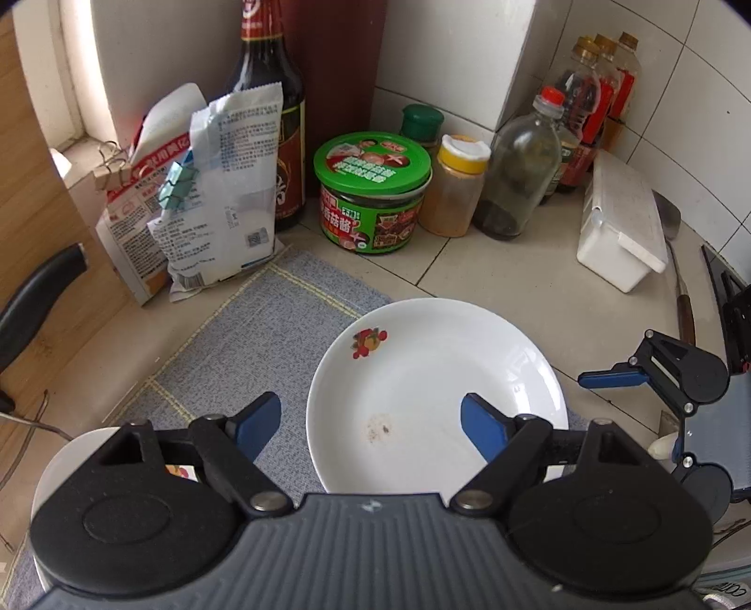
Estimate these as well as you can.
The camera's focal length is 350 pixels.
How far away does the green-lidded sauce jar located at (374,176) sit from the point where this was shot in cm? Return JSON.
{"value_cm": 26.9}
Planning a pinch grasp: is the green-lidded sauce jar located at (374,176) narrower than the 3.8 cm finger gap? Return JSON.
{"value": false}
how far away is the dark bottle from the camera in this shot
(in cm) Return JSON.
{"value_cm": 19.8}
